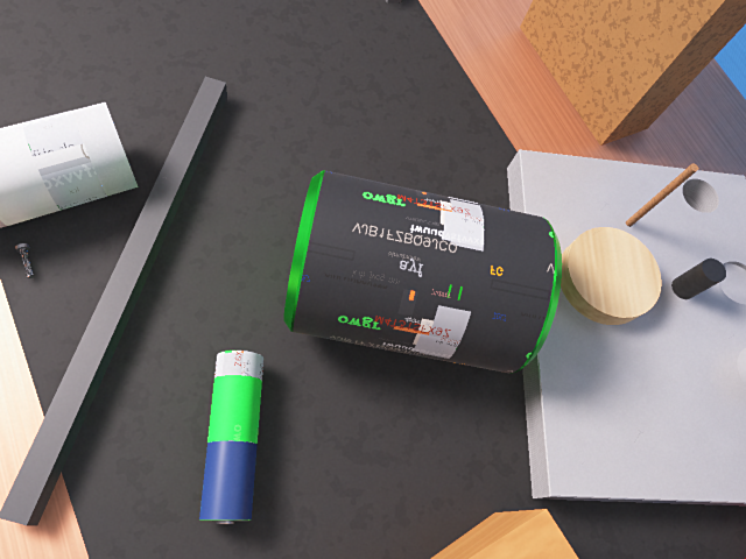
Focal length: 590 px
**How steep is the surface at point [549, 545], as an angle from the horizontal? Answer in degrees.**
approximately 18 degrees

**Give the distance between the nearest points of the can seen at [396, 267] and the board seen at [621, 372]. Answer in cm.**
approximately 0.5 centimeters

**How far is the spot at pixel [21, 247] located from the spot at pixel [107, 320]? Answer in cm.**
approximately 6.0 centimeters

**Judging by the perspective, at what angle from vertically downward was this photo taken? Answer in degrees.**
approximately 24 degrees

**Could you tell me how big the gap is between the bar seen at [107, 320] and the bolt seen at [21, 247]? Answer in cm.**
approximately 3.6 centimeters

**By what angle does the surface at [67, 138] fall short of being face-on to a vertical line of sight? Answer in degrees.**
approximately 10 degrees

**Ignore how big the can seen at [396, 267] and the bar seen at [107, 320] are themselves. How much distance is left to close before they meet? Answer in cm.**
approximately 6.7 centimeters

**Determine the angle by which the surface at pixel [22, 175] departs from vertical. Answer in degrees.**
approximately 51 degrees

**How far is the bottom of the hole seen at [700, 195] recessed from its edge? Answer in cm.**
approximately 1.6 centimeters

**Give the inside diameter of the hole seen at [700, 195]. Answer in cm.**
approximately 2.2 centimeters

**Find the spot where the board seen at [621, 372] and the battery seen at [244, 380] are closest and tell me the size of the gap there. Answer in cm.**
approximately 12.9 centimeters

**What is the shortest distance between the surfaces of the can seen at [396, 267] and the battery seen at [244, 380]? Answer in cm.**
approximately 1.8 centimeters

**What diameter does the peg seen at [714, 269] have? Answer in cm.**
approximately 1.3 centimeters

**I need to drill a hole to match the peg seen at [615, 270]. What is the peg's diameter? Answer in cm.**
approximately 5.0 centimeters

